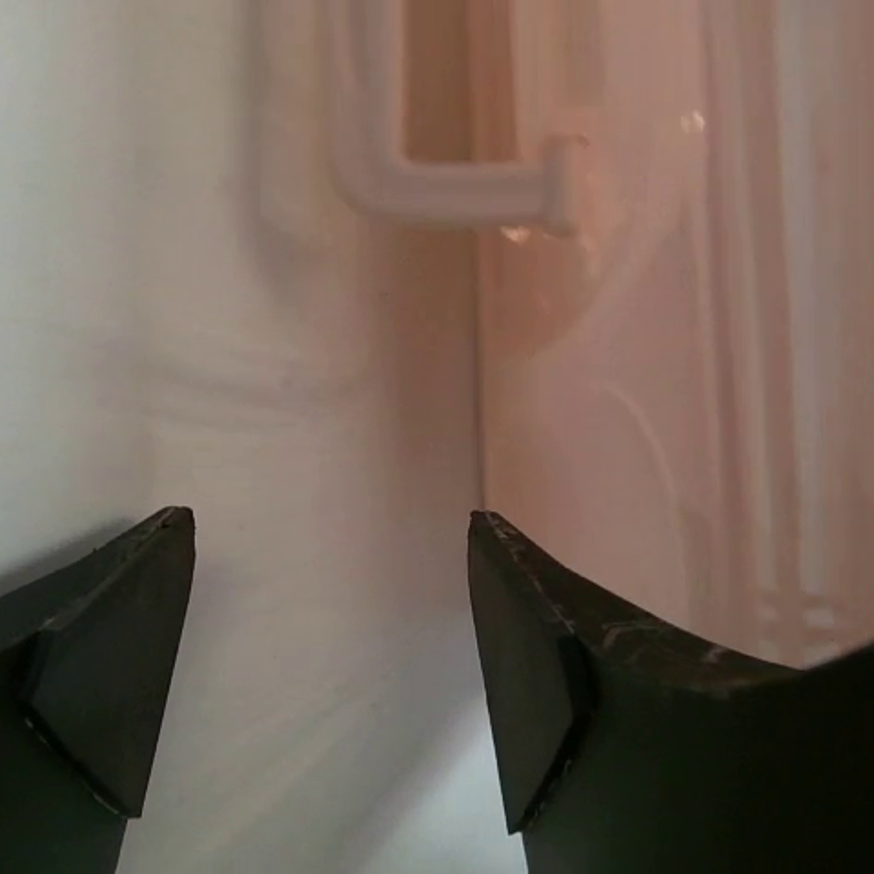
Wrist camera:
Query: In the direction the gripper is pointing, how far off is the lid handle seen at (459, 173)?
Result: I'd say 0.087 m.
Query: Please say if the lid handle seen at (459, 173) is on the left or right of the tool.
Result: Going by the photo, right.
